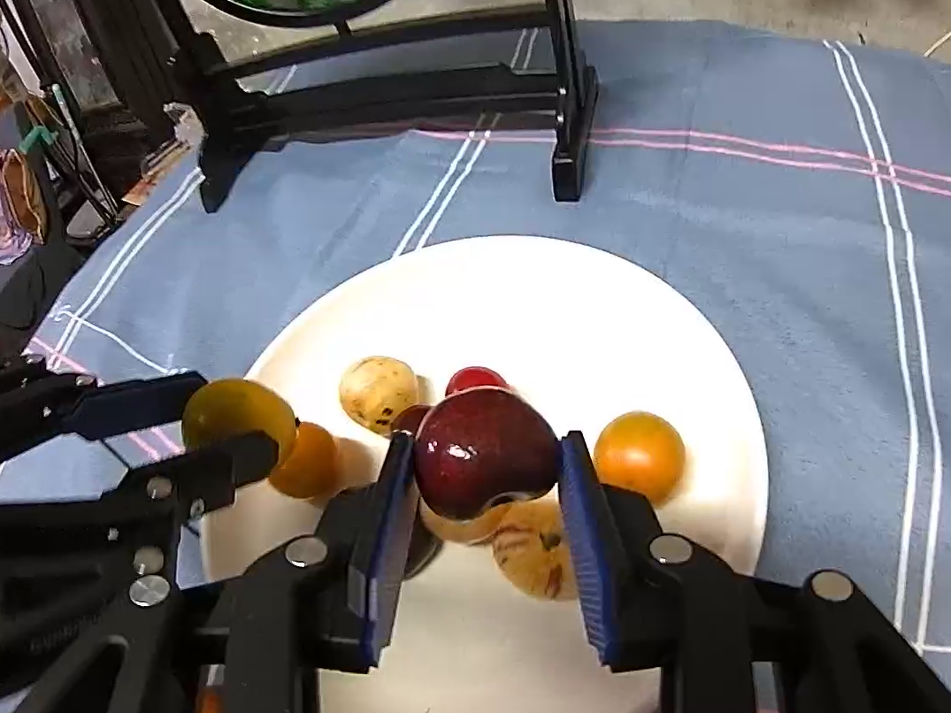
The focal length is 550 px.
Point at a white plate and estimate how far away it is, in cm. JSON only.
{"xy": [490, 677], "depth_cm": 17.9}
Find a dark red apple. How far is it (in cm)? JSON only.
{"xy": [486, 449], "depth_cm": 10.1}
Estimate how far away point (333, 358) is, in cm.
28.7
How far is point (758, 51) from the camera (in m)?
0.40
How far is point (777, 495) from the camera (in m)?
0.20
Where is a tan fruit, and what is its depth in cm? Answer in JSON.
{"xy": [530, 541], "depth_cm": 18.4}
